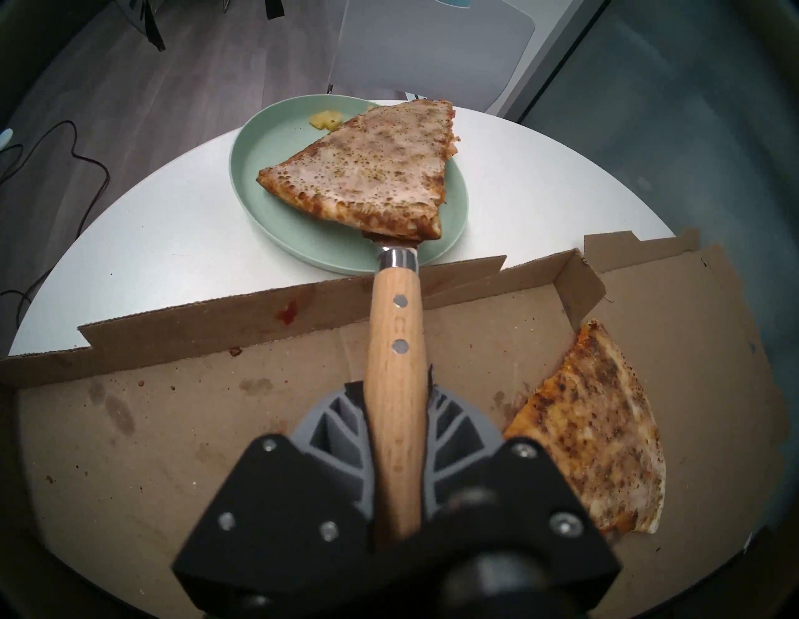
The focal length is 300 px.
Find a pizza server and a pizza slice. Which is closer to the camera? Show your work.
Pizza server: at (396, 359), depth ≈ 10.0 cm
Pizza slice: at (368, 173), depth ≈ 17.8 cm
Comparison: 10.0 < 17.8
Closer: pizza server
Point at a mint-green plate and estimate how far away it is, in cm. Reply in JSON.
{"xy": [259, 202], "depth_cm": 20.4}
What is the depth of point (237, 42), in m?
1.476
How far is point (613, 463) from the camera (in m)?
0.190
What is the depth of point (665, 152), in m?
0.566
